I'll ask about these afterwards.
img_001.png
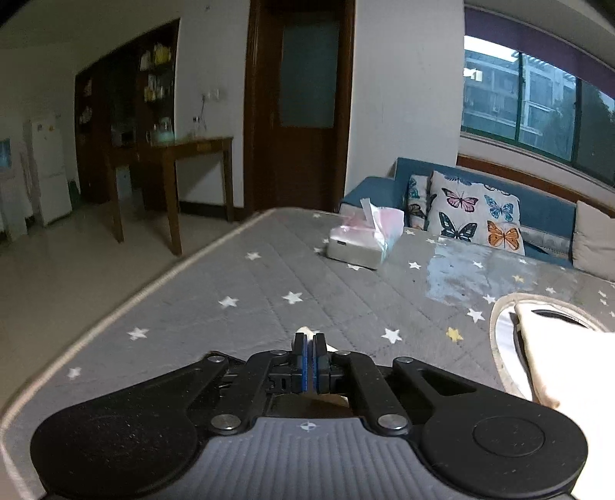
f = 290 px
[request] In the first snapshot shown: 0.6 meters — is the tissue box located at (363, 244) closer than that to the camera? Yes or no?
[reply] Yes.
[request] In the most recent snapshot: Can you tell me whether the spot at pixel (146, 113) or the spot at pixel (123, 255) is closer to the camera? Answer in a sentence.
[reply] Between the spot at pixel (146, 113) and the spot at pixel (123, 255), the one closer to the camera is the spot at pixel (123, 255).
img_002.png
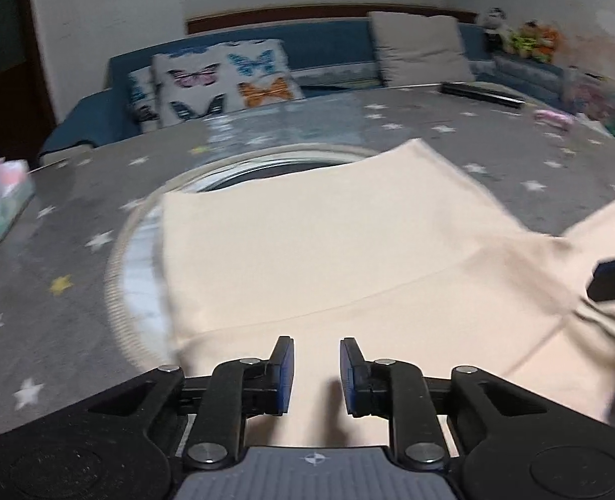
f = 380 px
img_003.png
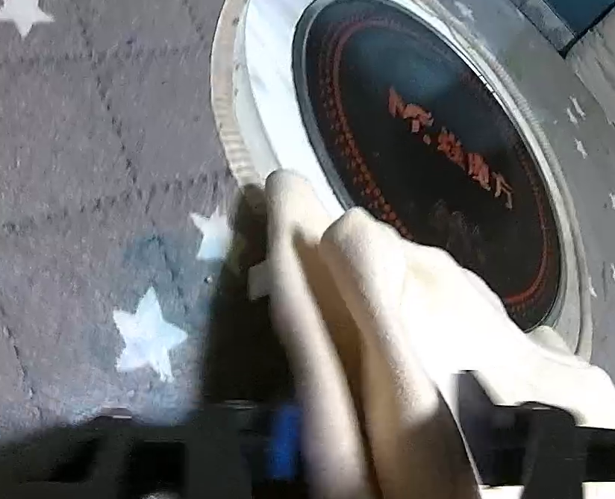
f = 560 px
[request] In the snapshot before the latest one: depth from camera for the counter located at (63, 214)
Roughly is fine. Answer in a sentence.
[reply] The camera sees the counter located at (63, 214) at a depth of 0.4 meters.
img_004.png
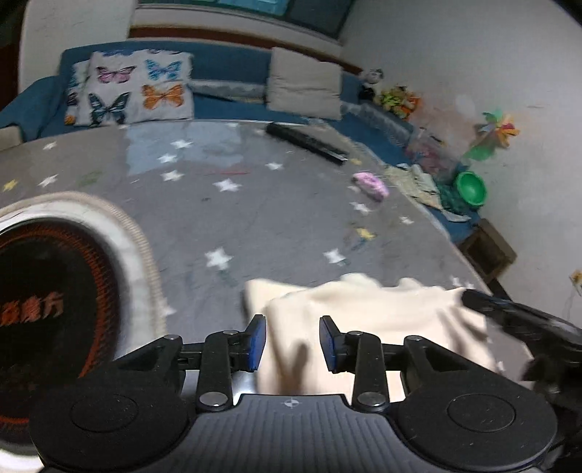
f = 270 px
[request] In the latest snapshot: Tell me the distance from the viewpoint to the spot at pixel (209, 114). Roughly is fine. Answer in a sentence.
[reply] The distance from the camera to the spot at pixel (209, 114) is 1.3 meters.
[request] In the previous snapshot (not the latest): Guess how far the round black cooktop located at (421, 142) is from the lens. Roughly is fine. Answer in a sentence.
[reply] The camera sees the round black cooktop located at (421, 142) at a depth of 0.3 meters.
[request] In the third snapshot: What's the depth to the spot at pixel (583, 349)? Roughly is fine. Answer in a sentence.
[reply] The spot at pixel (583, 349) appears at a camera distance of 0.3 meters.
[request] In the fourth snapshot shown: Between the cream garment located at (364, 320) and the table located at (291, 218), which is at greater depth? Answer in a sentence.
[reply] Of the cream garment located at (364, 320) and the table located at (291, 218), the one sitting further away is the table.
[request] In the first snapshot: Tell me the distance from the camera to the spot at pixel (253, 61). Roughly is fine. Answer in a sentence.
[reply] The distance between the lens and the spot at pixel (253, 61) is 1.8 meters.
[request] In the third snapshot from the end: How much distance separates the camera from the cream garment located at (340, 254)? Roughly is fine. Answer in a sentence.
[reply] The cream garment located at (340, 254) lies at roughly 0.3 meters from the camera.
